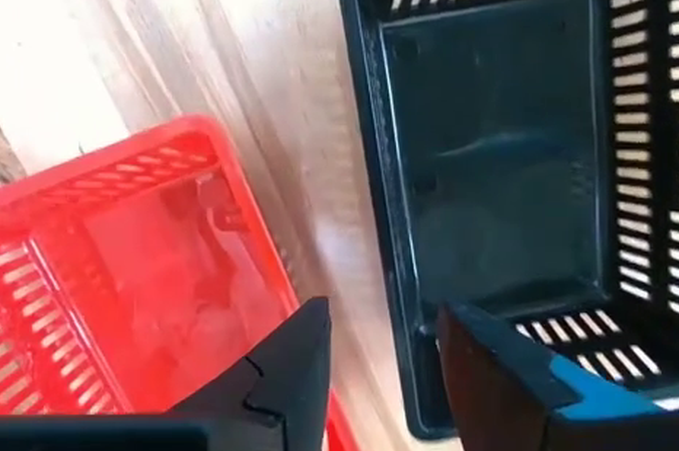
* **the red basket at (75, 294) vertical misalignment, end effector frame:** Down by 0.036 metres
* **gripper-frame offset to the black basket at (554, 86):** Right by 0.074 metres; up by 0.046 metres; forward by 0.099 metres
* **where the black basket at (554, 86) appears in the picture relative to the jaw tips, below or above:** Above
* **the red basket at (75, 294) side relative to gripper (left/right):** Left
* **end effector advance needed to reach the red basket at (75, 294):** 0.079 metres
